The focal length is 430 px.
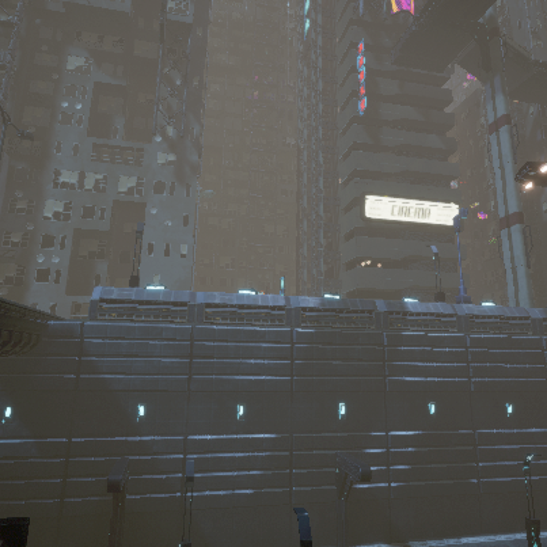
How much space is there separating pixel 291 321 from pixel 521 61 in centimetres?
3668

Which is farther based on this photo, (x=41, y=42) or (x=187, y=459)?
(x=41, y=42)

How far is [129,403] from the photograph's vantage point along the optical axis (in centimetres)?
2437

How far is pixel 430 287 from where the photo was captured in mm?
42905

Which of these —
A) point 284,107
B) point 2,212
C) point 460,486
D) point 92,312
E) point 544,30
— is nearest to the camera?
point 92,312

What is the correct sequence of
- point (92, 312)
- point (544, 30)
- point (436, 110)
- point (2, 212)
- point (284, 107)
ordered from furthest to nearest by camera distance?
point (284, 107)
point (544, 30)
point (436, 110)
point (2, 212)
point (92, 312)

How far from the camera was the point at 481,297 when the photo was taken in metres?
57.5

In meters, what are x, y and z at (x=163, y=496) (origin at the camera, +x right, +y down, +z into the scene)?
(-5.78, 11.65, 23.81)

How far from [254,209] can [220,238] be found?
25.6 feet

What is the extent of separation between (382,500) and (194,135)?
3481 cm

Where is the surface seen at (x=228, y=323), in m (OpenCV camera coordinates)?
(-2.75, 3.01, 27.15)

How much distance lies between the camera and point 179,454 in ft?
80.4

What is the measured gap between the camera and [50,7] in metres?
40.2

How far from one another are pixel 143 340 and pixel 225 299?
5.35 metres

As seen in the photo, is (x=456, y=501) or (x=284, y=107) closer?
(x=456, y=501)

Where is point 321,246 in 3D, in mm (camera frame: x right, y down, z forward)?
(4974, -2966, 45001)

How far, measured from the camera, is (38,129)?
130ft

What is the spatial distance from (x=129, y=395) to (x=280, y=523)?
10.9 metres

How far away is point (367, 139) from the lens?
4389 centimetres

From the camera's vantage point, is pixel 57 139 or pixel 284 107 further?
pixel 284 107

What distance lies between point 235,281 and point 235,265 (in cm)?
247

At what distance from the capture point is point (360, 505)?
26134mm

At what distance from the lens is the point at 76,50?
1637 inches
